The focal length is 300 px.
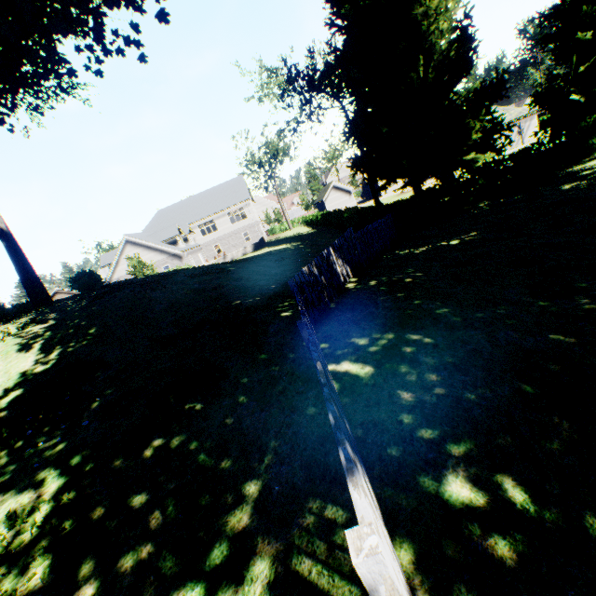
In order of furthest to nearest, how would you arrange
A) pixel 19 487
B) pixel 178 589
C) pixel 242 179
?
pixel 242 179, pixel 19 487, pixel 178 589

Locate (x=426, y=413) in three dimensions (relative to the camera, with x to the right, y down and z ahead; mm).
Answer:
(1446, 1299, 3365)

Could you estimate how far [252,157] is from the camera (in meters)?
63.8

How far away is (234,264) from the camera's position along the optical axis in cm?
2105

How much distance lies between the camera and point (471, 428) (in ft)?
9.99

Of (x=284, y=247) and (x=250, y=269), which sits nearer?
(x=250, y=269)

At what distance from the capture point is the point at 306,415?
387cm

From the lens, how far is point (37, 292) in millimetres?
15266

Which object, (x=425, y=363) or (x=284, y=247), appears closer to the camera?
(x=425, y=363)

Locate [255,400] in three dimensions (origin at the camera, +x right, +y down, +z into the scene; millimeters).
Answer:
(-642, 1559, 4516)

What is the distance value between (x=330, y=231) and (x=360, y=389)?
31.1m

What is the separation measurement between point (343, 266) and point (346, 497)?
6612 millimetres

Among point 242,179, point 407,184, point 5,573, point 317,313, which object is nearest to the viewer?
point 5,573

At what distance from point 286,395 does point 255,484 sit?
1.40 metres

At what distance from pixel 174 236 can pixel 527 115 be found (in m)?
50.9

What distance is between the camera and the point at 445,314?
538cm

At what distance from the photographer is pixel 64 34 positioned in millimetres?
10219

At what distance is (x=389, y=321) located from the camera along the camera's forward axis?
562 cm

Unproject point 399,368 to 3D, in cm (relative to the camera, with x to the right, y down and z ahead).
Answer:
(144, 100, 424)

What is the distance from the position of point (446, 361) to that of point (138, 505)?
416cm

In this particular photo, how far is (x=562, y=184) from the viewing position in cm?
1362

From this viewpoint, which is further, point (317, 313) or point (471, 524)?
point (317, 313)

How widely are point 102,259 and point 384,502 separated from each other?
1801 inches
